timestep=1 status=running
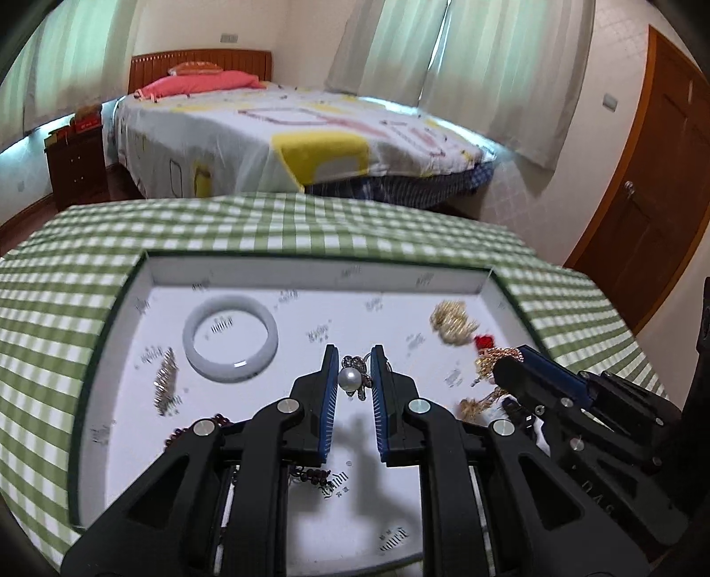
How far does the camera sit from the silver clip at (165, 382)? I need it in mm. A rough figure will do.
137 millimetres
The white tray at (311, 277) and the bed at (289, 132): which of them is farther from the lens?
the bed
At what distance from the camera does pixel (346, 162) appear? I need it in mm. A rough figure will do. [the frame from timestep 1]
468 millimetres
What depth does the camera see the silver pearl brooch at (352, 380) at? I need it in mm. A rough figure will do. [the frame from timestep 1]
118 millimetres
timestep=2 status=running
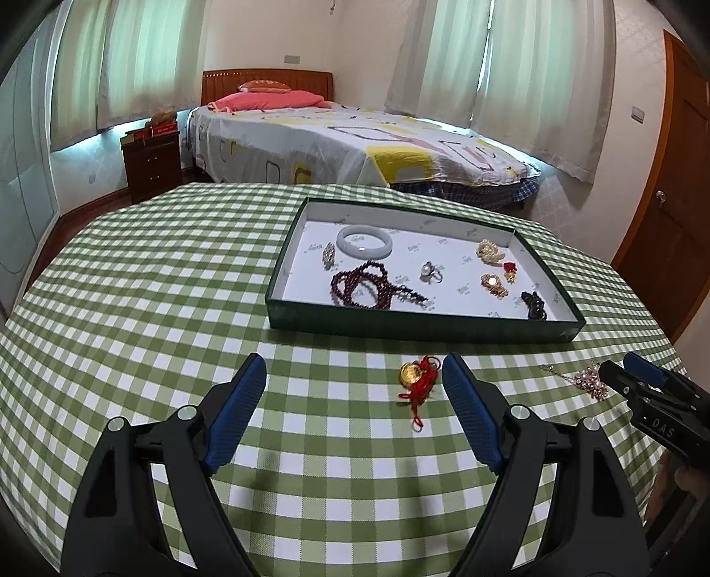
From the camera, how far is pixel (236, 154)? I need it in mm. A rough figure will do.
1005 millimetres
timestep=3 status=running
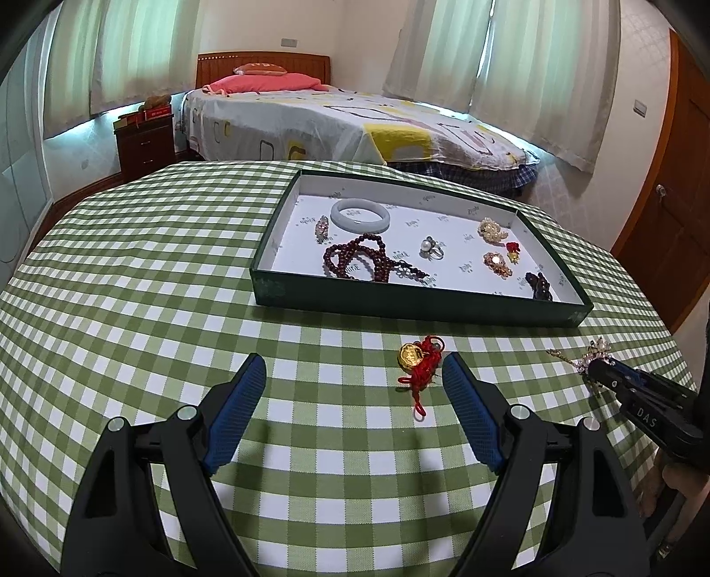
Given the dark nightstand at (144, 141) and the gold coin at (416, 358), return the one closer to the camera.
the gold coin
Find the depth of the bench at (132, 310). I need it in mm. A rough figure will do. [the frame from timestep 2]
207 millimetres
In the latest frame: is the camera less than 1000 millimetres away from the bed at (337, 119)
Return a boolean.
true
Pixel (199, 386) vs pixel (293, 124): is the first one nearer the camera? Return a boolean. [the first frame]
true
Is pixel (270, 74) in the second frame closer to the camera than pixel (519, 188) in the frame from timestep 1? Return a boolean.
false
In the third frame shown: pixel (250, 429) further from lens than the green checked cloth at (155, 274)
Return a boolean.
false
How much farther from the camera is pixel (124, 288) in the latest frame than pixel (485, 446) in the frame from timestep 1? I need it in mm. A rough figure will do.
122 millimetres
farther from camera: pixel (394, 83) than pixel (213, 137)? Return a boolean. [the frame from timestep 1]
true
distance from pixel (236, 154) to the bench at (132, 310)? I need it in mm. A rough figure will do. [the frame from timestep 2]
1039 millimetres
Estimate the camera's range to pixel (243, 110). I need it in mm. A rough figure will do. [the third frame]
825 millimetres
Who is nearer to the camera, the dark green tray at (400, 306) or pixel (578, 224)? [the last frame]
the dark green tray at (400, 306)
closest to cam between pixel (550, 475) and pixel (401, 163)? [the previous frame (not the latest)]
pixel (550, 475)
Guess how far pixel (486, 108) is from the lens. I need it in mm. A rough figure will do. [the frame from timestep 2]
1373 millimetres
